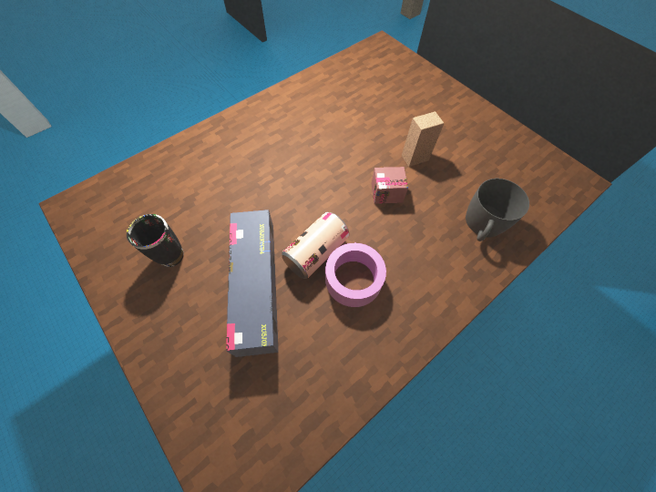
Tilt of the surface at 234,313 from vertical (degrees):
90
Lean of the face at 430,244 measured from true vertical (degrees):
90
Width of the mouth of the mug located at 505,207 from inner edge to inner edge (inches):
3.6
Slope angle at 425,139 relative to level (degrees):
90
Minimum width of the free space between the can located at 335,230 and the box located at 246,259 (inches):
0.7
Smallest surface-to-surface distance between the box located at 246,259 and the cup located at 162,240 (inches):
3.8
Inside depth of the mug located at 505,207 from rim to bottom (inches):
3.0
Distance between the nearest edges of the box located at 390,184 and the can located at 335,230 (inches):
4.2
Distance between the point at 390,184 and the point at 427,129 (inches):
5.2
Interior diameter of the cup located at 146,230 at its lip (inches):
2.3
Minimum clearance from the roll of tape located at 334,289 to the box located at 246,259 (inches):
3.7
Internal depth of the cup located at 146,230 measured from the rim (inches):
3.7
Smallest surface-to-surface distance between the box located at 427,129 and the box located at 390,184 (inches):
2.0
